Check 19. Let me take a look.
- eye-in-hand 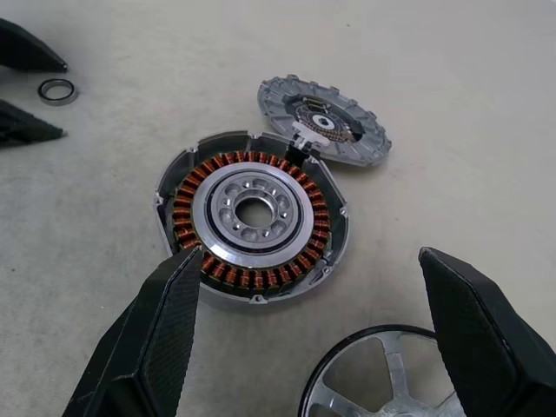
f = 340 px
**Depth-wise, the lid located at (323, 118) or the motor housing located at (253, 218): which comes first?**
The motor housing

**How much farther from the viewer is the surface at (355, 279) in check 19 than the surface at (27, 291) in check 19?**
32 mm

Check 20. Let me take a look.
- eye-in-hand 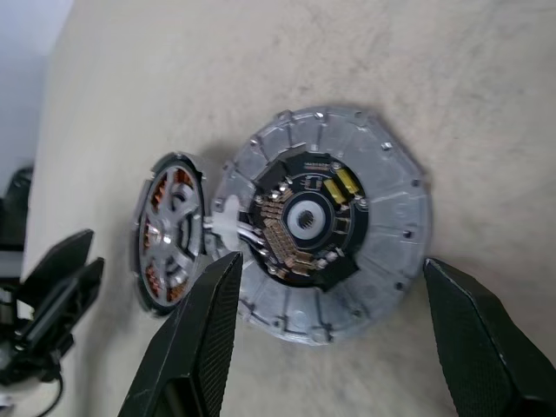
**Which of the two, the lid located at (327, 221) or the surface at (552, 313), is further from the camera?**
The lid located at (327, 221)

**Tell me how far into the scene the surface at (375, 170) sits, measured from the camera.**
116 mm

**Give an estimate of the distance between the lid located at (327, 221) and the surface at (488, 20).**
79 mm

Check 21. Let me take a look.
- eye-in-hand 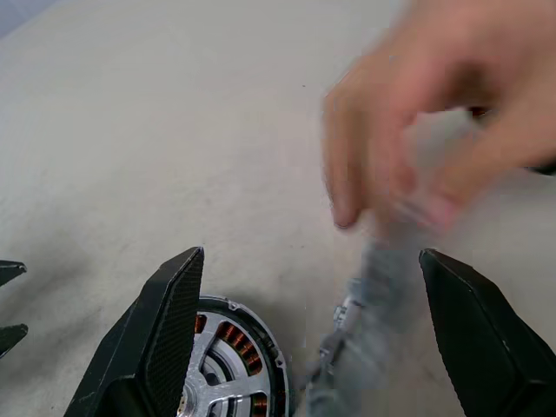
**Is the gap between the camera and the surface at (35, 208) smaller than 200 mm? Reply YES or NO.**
NO

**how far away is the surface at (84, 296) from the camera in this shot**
202 mm

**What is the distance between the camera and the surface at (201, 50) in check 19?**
235 mm

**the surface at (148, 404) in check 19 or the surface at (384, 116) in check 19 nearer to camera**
The surface at (148, 404) in check 19

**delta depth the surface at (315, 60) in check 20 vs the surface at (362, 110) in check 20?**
31 mm

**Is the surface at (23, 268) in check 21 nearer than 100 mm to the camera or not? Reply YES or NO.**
NO

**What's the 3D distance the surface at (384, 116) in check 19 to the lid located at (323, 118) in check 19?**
58 mm

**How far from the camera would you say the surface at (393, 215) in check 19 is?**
182 mm

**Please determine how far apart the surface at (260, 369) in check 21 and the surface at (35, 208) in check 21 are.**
240 mm

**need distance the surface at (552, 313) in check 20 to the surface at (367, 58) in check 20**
101 mm

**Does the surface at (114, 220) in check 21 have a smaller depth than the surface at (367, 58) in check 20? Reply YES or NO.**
NO

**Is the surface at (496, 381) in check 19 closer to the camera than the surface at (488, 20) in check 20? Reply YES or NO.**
YES

